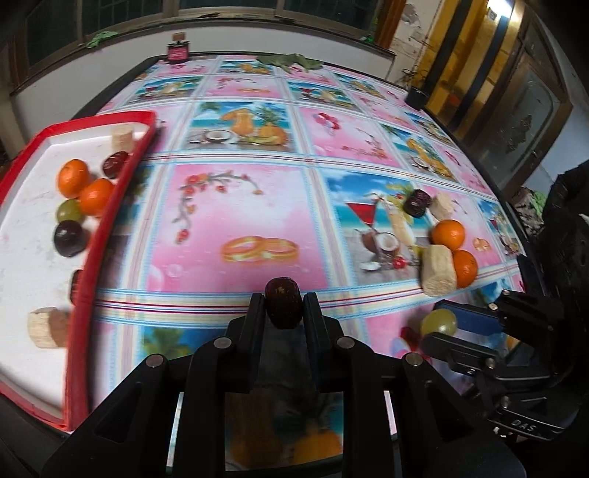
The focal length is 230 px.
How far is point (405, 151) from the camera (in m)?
0.299
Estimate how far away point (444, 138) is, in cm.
41.3
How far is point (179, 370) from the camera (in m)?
0.069
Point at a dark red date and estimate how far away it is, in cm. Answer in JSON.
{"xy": [282, 307], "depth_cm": 11.7}
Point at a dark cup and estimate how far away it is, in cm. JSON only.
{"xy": [416, 97], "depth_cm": 46.4}
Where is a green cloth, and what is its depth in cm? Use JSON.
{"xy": [291, 61], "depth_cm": 45.2}
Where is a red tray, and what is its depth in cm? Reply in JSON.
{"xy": [110, 217], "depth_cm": 12.9}
